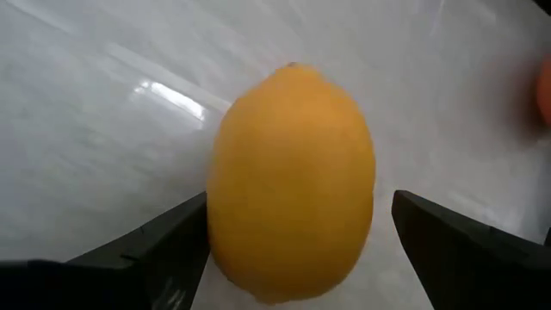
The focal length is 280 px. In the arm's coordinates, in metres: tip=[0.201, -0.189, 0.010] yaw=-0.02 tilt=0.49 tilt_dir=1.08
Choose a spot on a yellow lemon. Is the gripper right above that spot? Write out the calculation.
Yellow lemon: pixel (291, 180)
Spot straight below the gripper: (307, 203)
Error right in the image ~ -0.014 m
Error up in the image ~ 0.010 m
Image right, in the arm's axes = (cos(yaw), sin(yaw)) = (cos(-0.02), sin(-0.02)) = (1.000, -0.020)
Image up, in the arm's axes = (-sin(yaw), cos(yaw)) = (0.020, 1.000)
Move = error right * image right + error up * image up = -0.014 * (1.000, -0.020) + 0.010 * (0.020, 1.000) = (-0.014, 0.010) m
Target = tip + move = (0.201, -0.189) + (-0.014, 0.010) = (0.187, -0.179) m
Length of the move = sqrt((-0.014)**2 + 0.010**2) = 0.017 m
Lined up (within 0.02 m)? 0.017 < 0.02, so yes
